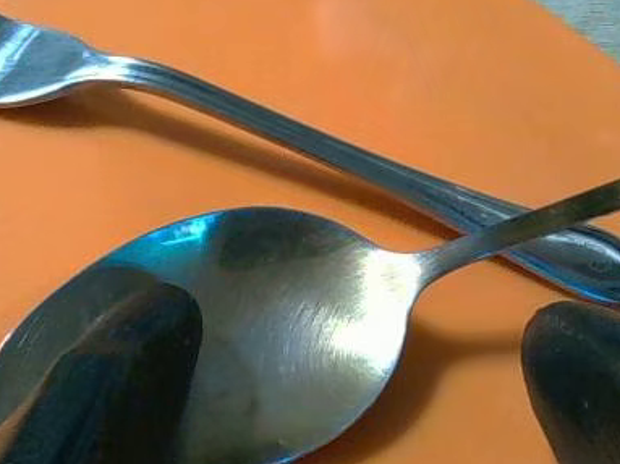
Q: What's the distance to point x=251, y=290 from the camera position? Answer in a sentence.
A: The distance between the camera and point x=251, y=290 comes out to 4.4in.
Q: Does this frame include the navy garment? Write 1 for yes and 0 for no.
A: 0
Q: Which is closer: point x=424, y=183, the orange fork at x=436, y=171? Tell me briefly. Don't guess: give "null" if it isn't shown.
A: null
Q: Which is nearer in depth, the fork at x=190, y=89 or point x=253, y=303? Use a full sentence. Don't guess: give "null" if it isn't shown.
A: Of the fork at x=190, y=89 and point x=253, y=303, nearest the camera position is point x=253, y=303.
Q: When you look at this photo, can you tell me which of the two, point x=204, y=196 or the spoon at x=256, y=333, is positioned farther away from the camera that took it? Use a full sentence. Don't guess: give "null" if it isn't shown.
A: Checking point x=204, y=196 against the spoon at x=256, y=333, the farther from the camera turns out to be point x=204, y=196.
Q: I want to know how far point x=180, y=453 is from the camera. Tell me briefly.
A: In camera coordinates, point x=180, y=453 has a depth of 3.6in.
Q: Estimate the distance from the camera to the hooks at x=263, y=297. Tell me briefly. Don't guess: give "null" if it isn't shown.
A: null
